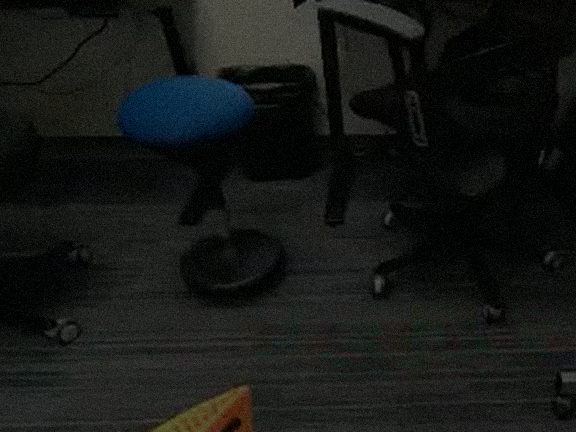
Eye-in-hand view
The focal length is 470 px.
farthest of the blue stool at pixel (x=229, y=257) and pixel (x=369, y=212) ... pixel (x=369, y=212)
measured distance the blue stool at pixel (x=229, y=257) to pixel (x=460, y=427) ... 0.88 m
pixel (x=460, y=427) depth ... 0.99 m
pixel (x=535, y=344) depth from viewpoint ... 1.16 m
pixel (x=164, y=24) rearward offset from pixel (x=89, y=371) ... 0.50 m
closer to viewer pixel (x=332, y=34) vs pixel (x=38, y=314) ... pixel (x=38, y=314)
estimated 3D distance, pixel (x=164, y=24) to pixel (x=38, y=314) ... 1.02 m
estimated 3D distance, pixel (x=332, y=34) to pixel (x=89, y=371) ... 1.30 m
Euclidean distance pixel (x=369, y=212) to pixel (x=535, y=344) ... 0.86 m
